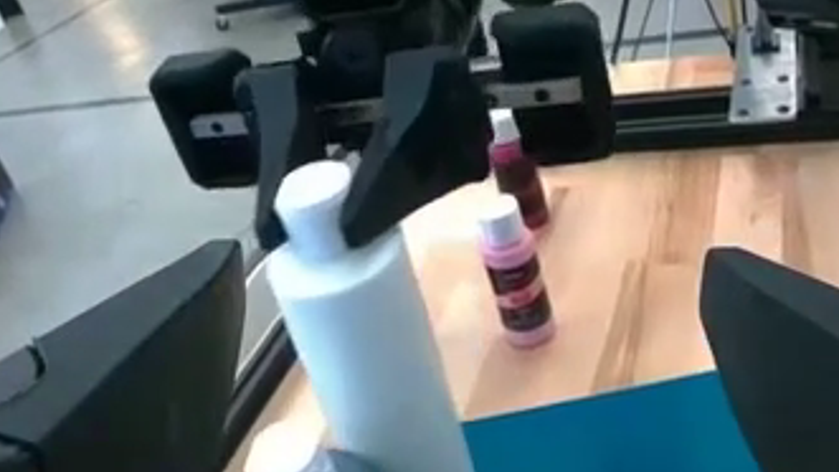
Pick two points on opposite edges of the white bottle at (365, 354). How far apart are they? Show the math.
True size ≈ 4.8 cm
Edge pixels: (308, 373), (433, 332)
Apparent size = √((433 − 308)² + (373 − 332)²) = 132 px
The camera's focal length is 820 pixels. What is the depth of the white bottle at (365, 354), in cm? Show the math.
Distance = focal length × true size / apparent size = 820 × 4.8 / 132 = 29.8 cm
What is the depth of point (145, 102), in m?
3.98
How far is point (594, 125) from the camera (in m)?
0.31
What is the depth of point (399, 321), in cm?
28.8
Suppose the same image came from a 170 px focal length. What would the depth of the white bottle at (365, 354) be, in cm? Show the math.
Distance = focal length × true size / apparent size = 170 × 4.8 / 132 = 6.2 cm
